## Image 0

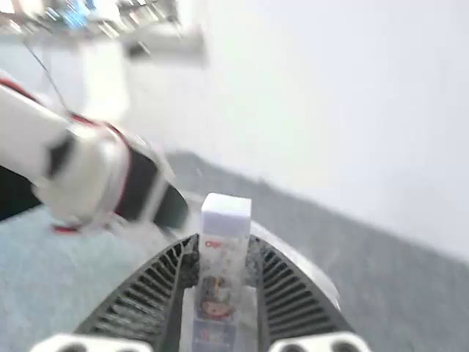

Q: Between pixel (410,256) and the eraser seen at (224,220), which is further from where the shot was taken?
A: Pixel (410,256)
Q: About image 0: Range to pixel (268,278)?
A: 4.1 inches
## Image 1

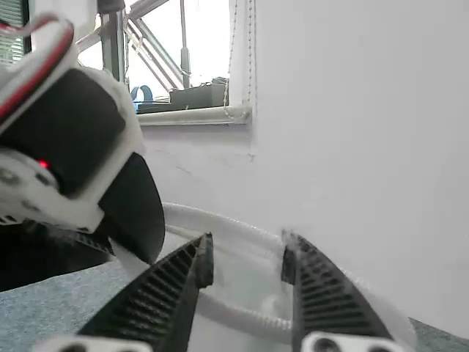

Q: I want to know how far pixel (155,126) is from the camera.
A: 33.0 inches
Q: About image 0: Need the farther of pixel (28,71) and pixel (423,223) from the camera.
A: Pixel (28,71)
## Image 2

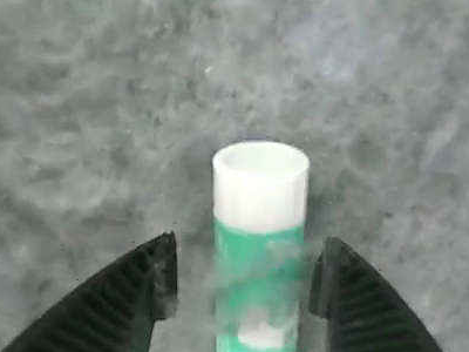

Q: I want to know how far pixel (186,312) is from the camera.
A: 5.2 inches
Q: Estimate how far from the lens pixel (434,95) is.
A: 4.7 inches
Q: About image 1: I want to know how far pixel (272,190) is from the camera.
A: 22.8 inches
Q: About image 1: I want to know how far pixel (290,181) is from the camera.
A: 21.7 inches
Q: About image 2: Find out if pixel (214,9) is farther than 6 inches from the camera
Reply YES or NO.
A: NO
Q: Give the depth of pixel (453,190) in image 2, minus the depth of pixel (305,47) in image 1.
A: -14.8 inches
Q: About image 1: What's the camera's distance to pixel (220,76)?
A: 25.4 inches
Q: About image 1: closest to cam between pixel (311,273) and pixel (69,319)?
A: Pixel (311,273)
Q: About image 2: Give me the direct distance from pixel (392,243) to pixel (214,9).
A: 2.8 inches
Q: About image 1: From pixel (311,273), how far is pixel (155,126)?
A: 31.1 inches
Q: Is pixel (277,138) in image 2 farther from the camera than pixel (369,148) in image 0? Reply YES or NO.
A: NO
